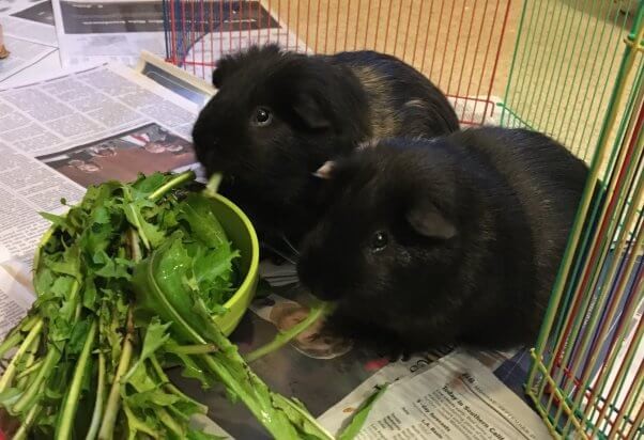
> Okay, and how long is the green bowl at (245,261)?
About 14.1 centimetres.
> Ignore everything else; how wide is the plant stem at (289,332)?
About 0.6 centimetres.
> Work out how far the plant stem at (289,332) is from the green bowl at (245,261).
About 7.2 centimetres.
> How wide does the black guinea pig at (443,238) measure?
About 13.4 centimetres.
